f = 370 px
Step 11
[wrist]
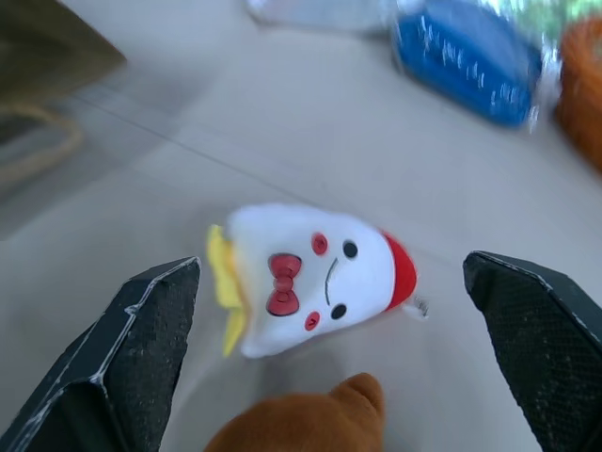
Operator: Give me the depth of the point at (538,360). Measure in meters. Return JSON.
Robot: {"answer_m": 0.073}
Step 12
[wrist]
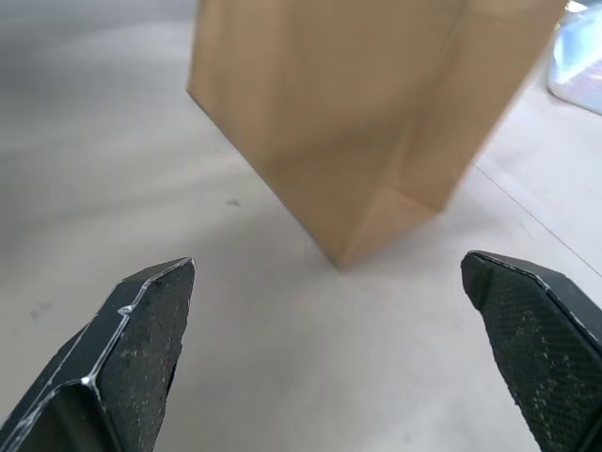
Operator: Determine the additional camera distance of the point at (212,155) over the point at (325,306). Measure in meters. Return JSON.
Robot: {"answer_m": 0.057}
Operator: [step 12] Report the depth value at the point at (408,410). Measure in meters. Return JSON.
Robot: {"answer_m": 0.154}
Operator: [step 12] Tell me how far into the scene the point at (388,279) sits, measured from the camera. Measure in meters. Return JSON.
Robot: {"answer_m": 0.203}
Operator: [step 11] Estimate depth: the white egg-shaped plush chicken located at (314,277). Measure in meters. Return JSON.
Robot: {"answer_m": 0.160}
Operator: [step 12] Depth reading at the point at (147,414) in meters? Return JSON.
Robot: {"answer_m": 0.070}
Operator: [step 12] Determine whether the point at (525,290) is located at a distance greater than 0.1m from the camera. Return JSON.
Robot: {"answer": false}
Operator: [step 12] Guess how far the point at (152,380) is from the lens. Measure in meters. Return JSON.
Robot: {"answer_m": 0.073}
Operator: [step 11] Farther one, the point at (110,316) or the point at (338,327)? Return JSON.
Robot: {"answer": "point at (338,327)"}
